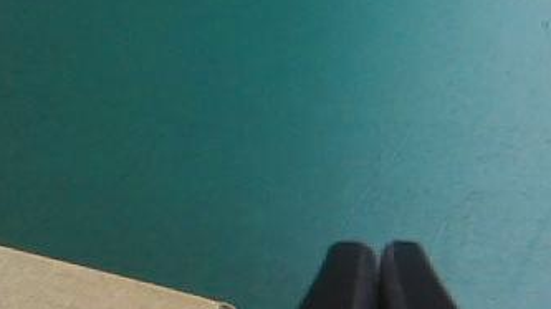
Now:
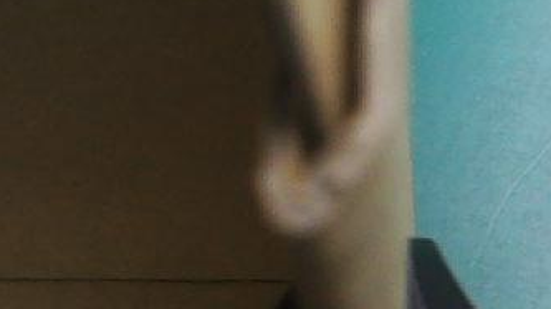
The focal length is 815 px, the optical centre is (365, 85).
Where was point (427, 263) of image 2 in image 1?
on the gripper
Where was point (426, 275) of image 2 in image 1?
on the gripper
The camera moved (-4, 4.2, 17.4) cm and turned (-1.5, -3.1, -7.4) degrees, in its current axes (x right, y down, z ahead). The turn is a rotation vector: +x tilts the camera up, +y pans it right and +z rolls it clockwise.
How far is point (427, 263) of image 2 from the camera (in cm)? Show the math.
Match in image 1: it moves with the camera, so can't triangulate
Depth ≈ 11.1 cm
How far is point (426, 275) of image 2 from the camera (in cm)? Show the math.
Match in image 1: it moves with the camera, so can't triangulate
Depth ≈ 10.8 cm
